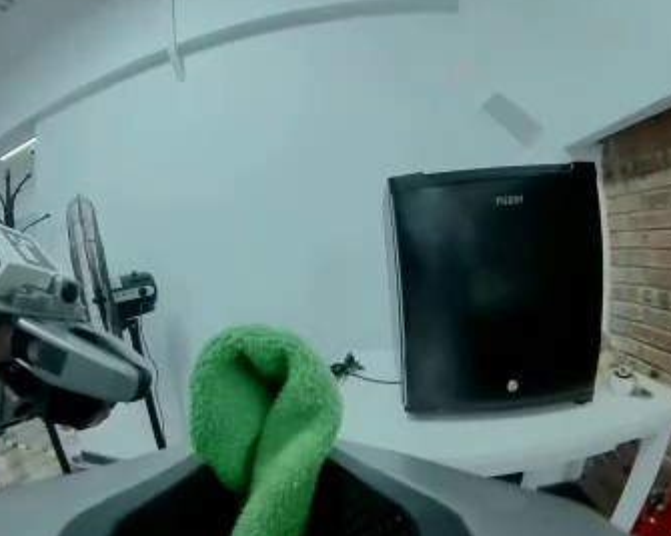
What distance is the point at <503, 391> from the camera at? Report lengths in cm. Leave out the unit.
Answer:
56.8
How much greater is the camera distance to the point at <333, 75> than to the point at <229, 477>? Report lengths in cm. Leave out the unit.
Answer:
106.3
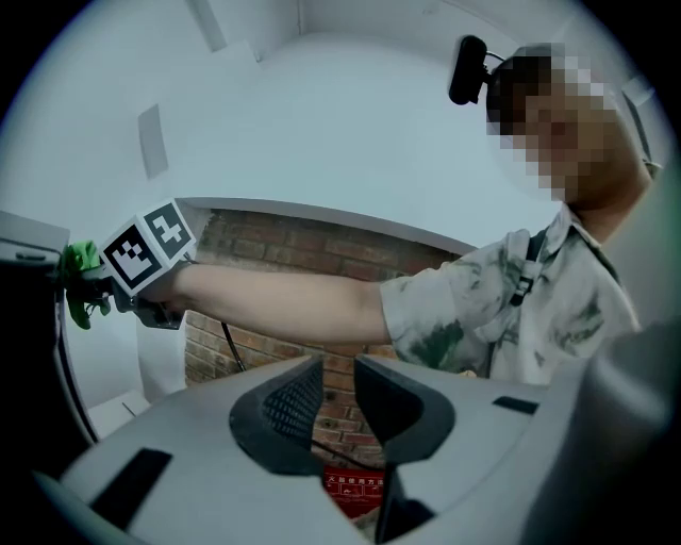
What distance is the point at <372, 278> from the camera at? Report lengths in cm. Leave out the unit.
Answer:
47.9
